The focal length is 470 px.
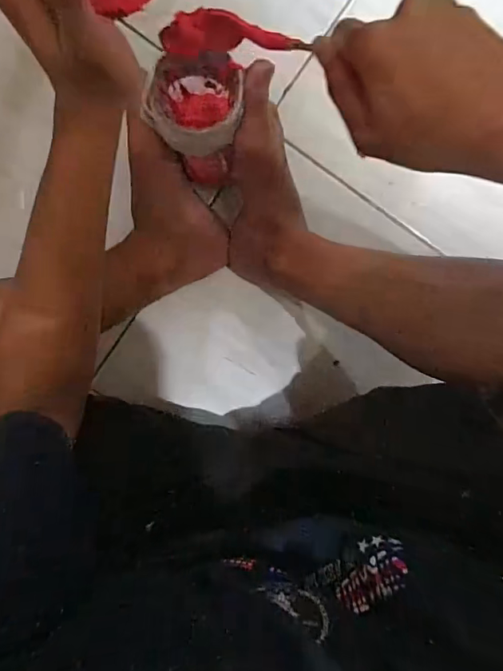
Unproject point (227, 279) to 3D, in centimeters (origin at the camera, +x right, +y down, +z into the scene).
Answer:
(-3.0, -7.0, 59.2)

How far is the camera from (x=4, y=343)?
0.355 meters

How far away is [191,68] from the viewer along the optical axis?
1.403 ft

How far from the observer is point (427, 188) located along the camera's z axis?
577 mm

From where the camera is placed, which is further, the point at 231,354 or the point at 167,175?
the point at 231,354

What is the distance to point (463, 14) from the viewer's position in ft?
0.833

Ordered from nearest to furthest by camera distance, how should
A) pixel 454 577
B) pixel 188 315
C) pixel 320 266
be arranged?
pixel 454 577 → pixel 320 266 → pixel 188 315

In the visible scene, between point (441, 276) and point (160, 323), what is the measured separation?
0.353 meters

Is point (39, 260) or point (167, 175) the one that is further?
point (167, 175)

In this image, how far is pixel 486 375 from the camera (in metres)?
0.359

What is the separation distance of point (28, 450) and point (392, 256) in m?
0.337

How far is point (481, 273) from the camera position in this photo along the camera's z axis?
35.3 cm

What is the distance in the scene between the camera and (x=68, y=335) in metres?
0.377

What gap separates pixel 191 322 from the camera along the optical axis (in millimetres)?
601

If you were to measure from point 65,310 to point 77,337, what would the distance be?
0.081 feet

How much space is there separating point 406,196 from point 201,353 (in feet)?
1.077

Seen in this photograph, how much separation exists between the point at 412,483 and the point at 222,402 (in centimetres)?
27.7

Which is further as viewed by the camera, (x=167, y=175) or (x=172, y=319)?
(x=172, y=319)

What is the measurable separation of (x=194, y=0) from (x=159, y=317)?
386 millimetres

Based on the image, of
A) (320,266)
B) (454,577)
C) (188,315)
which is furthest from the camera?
(188,315)

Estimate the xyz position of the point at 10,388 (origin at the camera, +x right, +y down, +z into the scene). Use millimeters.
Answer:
(-184, 41, 358)

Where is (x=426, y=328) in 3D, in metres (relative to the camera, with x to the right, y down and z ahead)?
(0.147, -0.006, 0.393)

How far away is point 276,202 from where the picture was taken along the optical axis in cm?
46.4
